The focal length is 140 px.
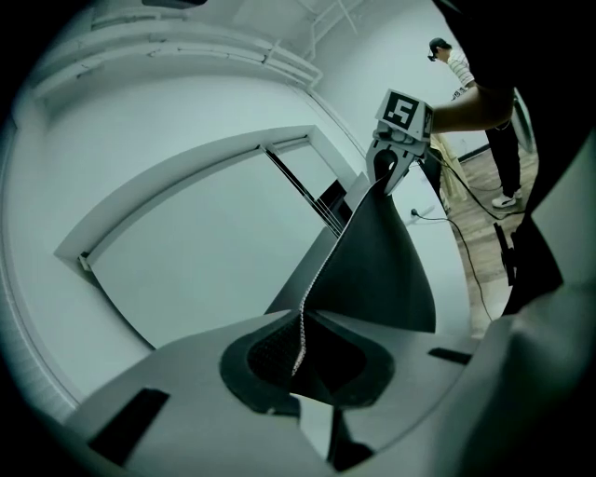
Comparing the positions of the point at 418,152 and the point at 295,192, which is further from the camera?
the point at 295,192

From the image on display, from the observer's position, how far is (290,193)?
1.030 m

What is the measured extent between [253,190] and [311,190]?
1.988 ft

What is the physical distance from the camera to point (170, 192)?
55.9 centimetres

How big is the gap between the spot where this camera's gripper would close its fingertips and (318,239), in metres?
0.679

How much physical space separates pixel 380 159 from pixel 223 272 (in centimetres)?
73.5

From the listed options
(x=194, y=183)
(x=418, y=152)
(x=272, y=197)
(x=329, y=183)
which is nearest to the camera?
(x=418, y=152)

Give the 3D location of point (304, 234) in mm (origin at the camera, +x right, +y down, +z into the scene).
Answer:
(40, -33, 997)

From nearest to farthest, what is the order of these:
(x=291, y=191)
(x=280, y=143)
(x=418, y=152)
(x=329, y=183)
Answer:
(x=418, y=152), (x=291, y=191), (x=280, y=143), (x=329, y=183)

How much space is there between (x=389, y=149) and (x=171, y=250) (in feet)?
2.754

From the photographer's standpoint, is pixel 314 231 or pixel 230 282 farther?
pixel 314 231

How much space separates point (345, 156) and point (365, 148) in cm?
119.4

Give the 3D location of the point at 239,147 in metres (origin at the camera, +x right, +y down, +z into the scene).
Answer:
(-0.408, -0.627, 0.830)

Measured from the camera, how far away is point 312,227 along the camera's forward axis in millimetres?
1061

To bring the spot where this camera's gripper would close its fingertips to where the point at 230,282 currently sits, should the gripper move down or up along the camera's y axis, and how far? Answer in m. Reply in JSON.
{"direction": "down", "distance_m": 0.161}

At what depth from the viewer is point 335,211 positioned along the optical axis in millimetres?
1566

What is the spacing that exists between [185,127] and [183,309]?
94.1 centimetres

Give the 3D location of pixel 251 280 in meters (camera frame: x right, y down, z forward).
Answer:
(-0.246, 0.219, 0.698)

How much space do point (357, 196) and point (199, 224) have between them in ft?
4.023

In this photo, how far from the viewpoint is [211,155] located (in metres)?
0.681

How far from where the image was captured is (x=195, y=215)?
2.015ft

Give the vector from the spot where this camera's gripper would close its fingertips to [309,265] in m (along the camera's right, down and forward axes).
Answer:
(0.044, 0.077, 0.586)

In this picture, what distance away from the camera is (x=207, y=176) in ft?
2.279

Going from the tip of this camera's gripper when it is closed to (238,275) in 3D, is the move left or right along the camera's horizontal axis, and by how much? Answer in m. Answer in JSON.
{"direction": "left", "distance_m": 0.312}

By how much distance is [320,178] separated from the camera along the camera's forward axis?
144.2 centimetres

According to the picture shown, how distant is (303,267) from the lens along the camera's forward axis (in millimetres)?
670

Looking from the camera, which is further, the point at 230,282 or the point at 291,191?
the point at 291,191
